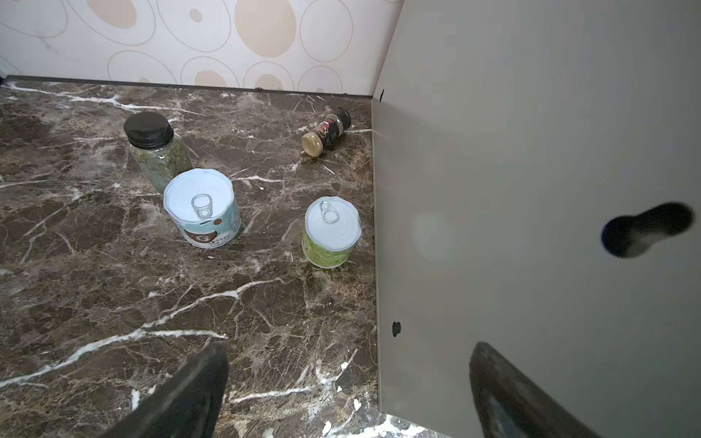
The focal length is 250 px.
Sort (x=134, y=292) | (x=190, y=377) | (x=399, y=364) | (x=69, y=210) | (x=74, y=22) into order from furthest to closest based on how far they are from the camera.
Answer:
(x=74, y=22), (x=69, y=210), (x=134, y=292), (x=399, y=364), (x=190, y=377)

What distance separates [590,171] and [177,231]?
39.9cm

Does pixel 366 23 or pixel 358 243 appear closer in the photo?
pixel 358 243

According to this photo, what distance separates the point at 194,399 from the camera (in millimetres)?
76

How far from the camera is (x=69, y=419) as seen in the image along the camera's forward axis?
0.226 m

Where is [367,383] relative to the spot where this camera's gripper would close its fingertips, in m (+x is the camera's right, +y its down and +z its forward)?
(0.025, 0.132, 0.199)

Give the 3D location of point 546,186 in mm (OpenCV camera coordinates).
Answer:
(98, -15, 120)

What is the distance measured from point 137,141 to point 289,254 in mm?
207

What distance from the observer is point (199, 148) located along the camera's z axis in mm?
396

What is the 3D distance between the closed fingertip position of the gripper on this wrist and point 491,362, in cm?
5.1

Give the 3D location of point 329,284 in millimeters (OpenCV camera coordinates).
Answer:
(-25, 84, 339)

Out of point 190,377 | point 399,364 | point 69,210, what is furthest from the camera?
point 69,210

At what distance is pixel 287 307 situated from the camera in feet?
1.029

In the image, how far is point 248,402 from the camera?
261mm

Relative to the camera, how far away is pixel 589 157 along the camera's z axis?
0.103m

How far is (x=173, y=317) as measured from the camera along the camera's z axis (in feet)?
0.924

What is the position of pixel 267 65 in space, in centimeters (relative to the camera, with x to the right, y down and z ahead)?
(-16.2, -29.0, 49.4)

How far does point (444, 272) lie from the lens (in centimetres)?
19.4

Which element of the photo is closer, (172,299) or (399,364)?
(399,364)

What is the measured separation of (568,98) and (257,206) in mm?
353

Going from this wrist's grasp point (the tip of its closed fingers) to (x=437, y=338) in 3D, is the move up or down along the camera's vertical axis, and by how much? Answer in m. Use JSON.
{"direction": "down", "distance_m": 0.036}

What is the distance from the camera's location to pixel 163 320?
278mm

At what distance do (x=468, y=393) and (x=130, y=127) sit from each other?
1.247ft

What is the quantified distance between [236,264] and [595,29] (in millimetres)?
361

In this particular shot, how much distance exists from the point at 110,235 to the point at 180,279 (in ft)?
0.343

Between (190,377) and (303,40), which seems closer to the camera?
(190,377)

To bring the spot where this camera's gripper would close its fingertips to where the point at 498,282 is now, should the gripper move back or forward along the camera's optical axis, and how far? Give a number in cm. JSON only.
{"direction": "forward", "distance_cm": 4.8}
